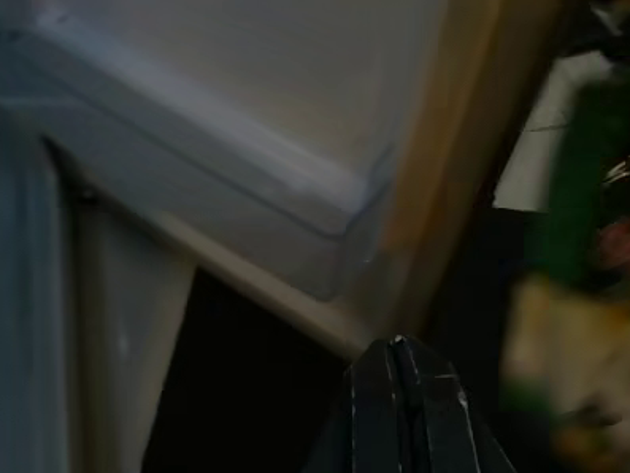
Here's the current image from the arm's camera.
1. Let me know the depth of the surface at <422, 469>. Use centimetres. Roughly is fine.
7 cm
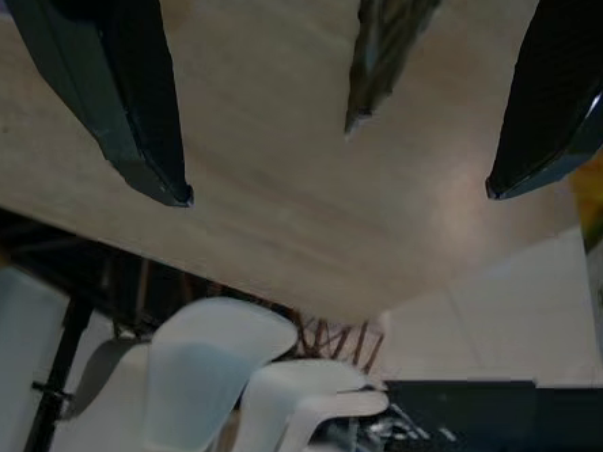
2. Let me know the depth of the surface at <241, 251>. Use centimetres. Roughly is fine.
67 cm
